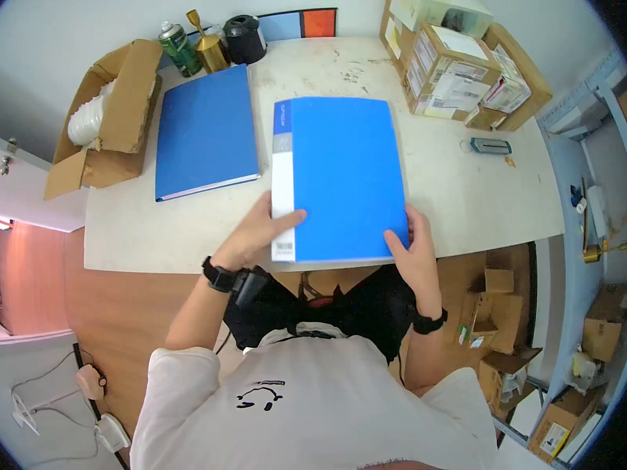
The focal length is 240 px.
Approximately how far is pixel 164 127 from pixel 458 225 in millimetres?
674

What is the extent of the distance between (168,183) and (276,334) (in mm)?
419

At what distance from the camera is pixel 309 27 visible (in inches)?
18.88

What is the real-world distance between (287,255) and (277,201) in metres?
0.089

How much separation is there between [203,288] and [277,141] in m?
0.279

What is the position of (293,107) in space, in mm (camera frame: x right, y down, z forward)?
(-36, -246, 418)

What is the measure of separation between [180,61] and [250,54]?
181 mm

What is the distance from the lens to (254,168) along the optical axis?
43.0cm

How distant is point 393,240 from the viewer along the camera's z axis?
37.8 centimetres

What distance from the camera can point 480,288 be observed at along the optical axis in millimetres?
947

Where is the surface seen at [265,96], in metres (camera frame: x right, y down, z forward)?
(-0.103, -0.310, 0.464)

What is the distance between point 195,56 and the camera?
42.1cm

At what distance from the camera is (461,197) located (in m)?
0.418

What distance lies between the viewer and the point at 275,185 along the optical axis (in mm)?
392

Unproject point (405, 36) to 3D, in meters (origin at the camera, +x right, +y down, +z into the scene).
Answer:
(0.215, -0.433, 0.365)

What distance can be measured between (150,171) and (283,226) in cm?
33.6

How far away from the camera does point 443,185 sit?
427 mm

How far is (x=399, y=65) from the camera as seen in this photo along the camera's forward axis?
0.453 m
